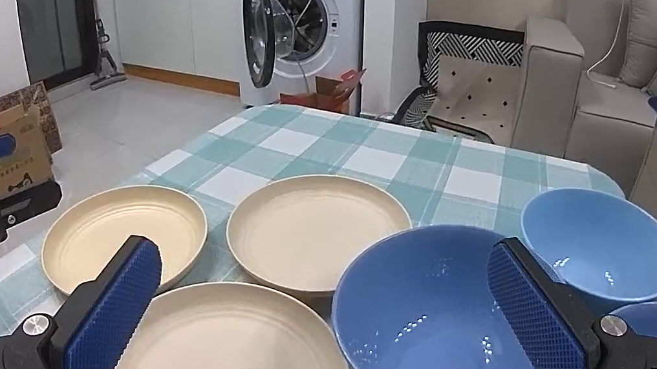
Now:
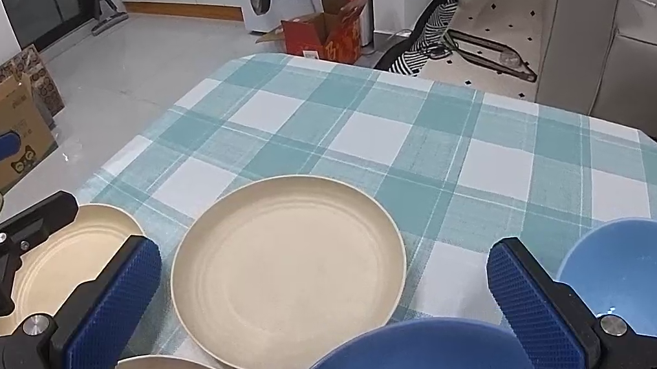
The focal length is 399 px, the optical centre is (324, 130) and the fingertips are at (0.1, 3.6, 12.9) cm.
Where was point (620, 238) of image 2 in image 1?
[566, 202]
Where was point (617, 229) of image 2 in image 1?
[563, 195]
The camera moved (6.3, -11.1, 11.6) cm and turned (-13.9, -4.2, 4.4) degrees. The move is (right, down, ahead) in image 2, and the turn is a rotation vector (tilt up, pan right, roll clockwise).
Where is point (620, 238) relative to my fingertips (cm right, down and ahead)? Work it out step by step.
Same point in image 1: (566, 202)
Lens distortion: too large to triangulate
Depth by eye ≈ 22.5 cm
Right of the camera ≈ 21.8 cm
Down from the camera ≈ 7.9 cm
Offset = (right, down, depth) − fingertips = (21.8, 7.9, 22.5) − (0.1, 3.6, 12.9) = (21.7, 4.3, 9.6) cm
Would closing now pinch that exact spot? no
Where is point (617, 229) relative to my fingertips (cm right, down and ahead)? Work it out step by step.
Same point in image 1: (563, 195)
Lens distortion: too large to triangulate
Depth by eye ≈ 22.4 cm
Right of the camera ≈ 21.2 cm
Down from the camera ≈ 7.2 cm
Offset = (right, down, depth) − fingertips = (21.2, 7.2, 22.4) − (0.1, 3.6, 12.9) = (21.1, 3.6, 9.5) cm
Would closing now pinch that exact spot? no
